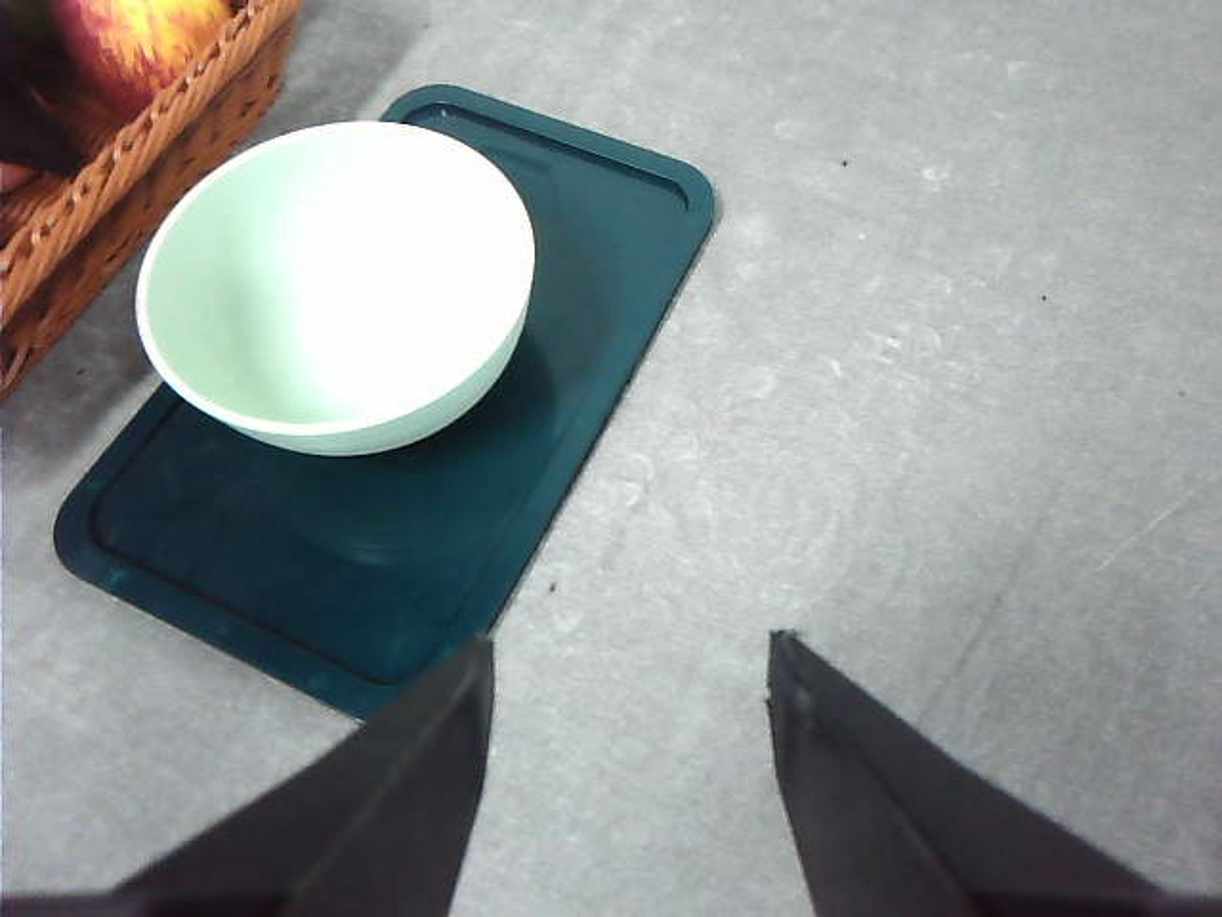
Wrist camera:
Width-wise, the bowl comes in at 12.8 centimeters.
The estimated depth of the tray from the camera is 34.6 centimeters.
